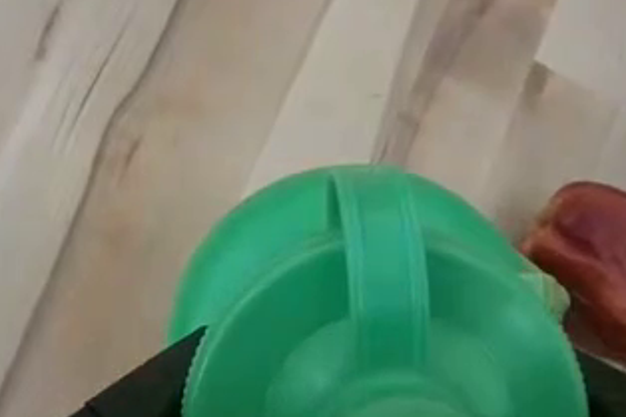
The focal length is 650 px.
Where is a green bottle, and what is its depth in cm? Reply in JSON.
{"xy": [385, 398], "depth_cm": 6.2}
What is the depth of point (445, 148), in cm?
26.6
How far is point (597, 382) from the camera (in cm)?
8.1
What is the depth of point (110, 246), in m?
0.243
